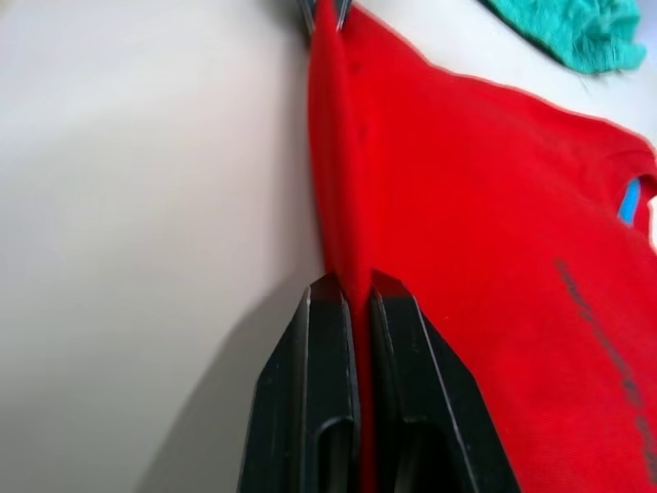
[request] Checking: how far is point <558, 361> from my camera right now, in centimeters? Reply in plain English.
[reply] From the lens, point <558, 361> is about 11.1 centimetres away.
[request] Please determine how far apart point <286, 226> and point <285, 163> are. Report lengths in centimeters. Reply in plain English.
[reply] In the real scene, point <286, 226> and point <285, 163> are separated by 2.2 centimetres, point to point.
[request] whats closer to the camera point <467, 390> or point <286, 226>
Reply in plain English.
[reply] In the depth comparison of point <467, 390> and point <286, 226>, the closer one is point <467, 390>.
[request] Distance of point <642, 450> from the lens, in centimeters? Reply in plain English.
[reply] The estimated depth of point <642, 450> from the camera is 10.6 centimetres.
